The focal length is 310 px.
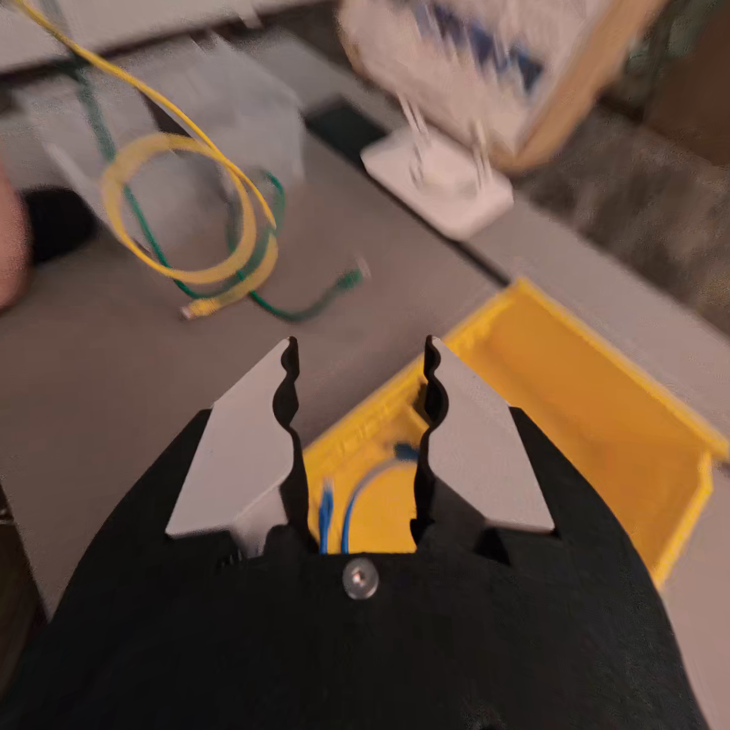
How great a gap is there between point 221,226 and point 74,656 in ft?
1.639

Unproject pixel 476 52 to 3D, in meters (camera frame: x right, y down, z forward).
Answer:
(0.116, -0.324, 0.318)

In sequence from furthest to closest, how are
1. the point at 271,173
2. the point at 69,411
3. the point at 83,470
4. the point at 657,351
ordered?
the point at 271,173, the point at 657,351, the point at 69,411, the point at 83,470

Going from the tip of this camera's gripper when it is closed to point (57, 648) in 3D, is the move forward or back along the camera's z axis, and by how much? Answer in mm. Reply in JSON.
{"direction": "back", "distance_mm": 108}

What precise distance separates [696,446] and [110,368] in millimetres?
578

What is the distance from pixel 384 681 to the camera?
0.040 metres

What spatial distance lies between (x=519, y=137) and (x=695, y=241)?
6.608 feet

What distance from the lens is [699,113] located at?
1713mm

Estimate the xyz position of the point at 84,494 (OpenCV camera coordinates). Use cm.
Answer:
(-26.7, 12.3, 29.1)

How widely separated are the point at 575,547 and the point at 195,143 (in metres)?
0.481

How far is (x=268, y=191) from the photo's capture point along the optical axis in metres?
0.481

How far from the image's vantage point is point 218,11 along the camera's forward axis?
7.175 feet

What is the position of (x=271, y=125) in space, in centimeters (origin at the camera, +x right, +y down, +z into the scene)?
(-12.3, -31.7, 40.5)

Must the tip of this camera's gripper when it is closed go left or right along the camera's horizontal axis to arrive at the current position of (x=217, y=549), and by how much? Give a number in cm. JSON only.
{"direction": "left", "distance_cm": 2.6}

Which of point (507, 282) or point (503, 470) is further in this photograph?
point (507, 282)

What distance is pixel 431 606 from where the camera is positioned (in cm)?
4.7

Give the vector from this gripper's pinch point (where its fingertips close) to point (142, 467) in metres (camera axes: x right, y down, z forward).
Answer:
(-0.220, 0.113, 0.151)

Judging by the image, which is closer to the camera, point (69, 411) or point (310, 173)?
point (69, 411)

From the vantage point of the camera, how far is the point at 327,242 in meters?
0.448

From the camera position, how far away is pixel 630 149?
189.4 centimetres

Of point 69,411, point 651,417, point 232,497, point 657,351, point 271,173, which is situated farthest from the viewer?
point 271,173

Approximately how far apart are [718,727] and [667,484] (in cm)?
20.2

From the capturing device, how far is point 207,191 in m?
0.411

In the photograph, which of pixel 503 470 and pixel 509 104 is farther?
pixel 509 104

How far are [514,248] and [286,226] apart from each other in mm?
346

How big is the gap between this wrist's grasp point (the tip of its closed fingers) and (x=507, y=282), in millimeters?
368

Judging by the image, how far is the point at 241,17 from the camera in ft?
7.165
